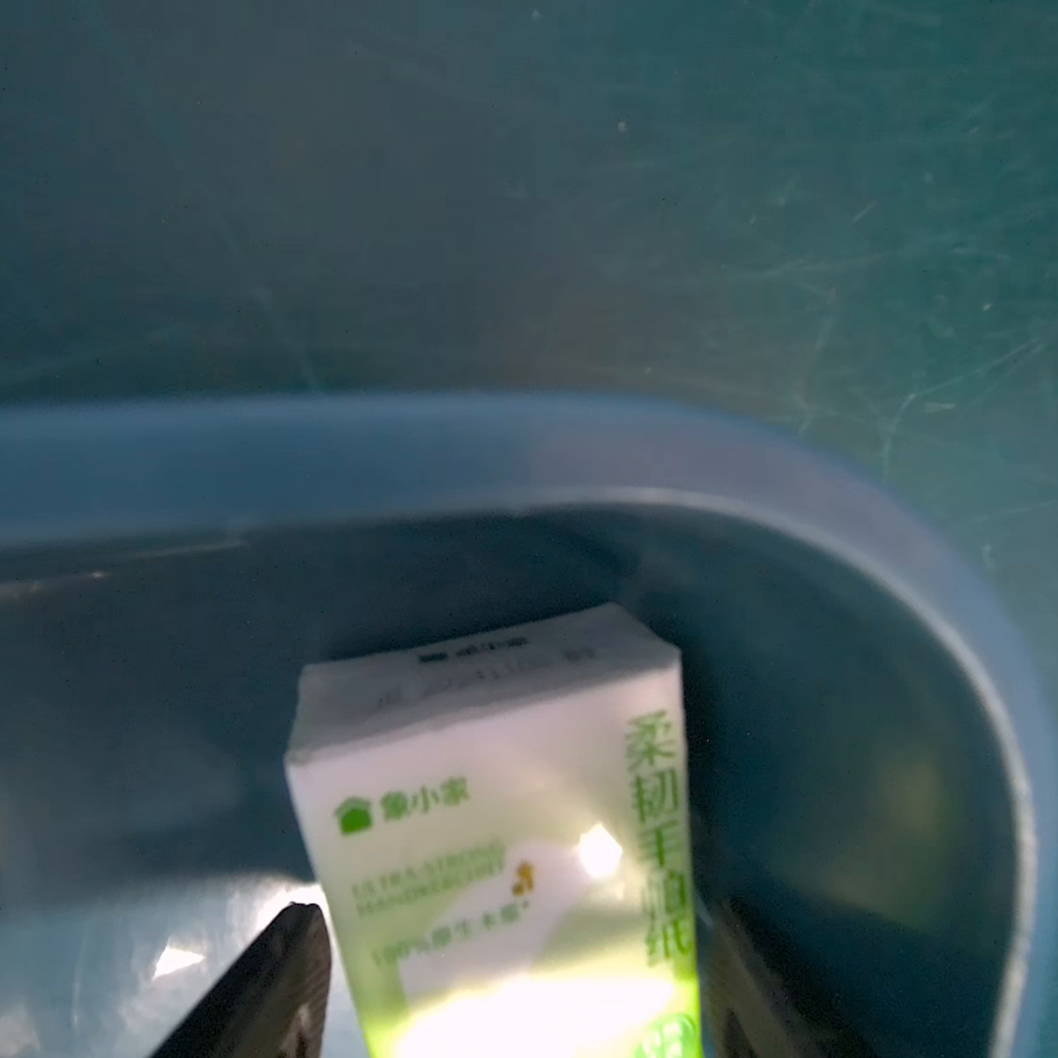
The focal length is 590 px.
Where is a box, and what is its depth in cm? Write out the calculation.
Position in the image: (487, 762)
Opposite edges: (308, 850), (687, 829)
Size in the image = √((687 - 308)² + (850 - 829)²) = 380 px
Real size ≈ 5.4 cm
Distance from the camera = focal length · real size / size in the image = 590 · 5.4 / 380 = 8.4 cm
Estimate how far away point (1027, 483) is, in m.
0.13
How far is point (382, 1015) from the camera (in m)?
0.08
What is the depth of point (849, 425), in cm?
11.5
